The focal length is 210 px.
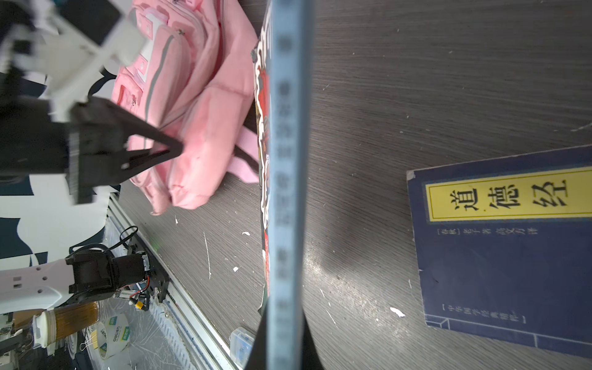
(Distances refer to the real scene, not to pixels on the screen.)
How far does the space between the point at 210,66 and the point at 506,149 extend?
31.8 centimetres

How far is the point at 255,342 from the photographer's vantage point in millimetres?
69

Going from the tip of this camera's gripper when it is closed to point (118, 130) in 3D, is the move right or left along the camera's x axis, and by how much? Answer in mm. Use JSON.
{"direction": "left", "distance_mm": 144}

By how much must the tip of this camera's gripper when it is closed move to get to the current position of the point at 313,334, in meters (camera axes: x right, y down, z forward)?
(0.027, 0.119, 0.160)

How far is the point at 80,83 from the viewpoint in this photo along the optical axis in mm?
151

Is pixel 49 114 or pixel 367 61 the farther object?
pixel 367 61

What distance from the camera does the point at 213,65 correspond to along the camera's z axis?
0.277 meters

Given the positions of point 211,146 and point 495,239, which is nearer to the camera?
point 495,239

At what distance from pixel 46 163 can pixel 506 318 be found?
369 millimetres

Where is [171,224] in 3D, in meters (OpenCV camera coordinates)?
(-0.258, 0.080, 0.462)

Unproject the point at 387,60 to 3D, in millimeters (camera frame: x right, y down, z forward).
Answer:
(103, -121, 213)

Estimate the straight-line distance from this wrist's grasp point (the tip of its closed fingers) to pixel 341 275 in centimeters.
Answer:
15.8

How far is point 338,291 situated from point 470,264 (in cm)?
12.5

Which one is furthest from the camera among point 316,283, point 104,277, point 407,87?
point 104,277

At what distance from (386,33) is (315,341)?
1.094 feet

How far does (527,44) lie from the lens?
0.157 meters

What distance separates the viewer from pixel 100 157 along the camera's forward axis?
0.165m

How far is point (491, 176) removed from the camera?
16.4cm

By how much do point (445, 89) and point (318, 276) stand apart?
0.221 metres

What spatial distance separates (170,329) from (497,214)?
1.870 ft

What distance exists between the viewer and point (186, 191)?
29.8cm

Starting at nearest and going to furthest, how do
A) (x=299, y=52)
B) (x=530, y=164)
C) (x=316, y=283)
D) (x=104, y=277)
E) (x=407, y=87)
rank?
1. (x=299, y=52)
2. (x=530, y=164)
3. (x=407, y=87)
4. (x=316, y=283)
5. (x=104, y=277)

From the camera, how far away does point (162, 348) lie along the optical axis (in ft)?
1.507

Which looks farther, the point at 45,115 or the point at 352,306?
the point at 352,306

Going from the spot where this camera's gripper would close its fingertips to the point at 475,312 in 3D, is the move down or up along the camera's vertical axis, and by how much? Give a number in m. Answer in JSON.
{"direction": "down", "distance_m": 0.046}

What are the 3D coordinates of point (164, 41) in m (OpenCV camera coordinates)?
(-0.150, -0.163, 0.251)

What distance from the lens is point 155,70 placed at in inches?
10.16
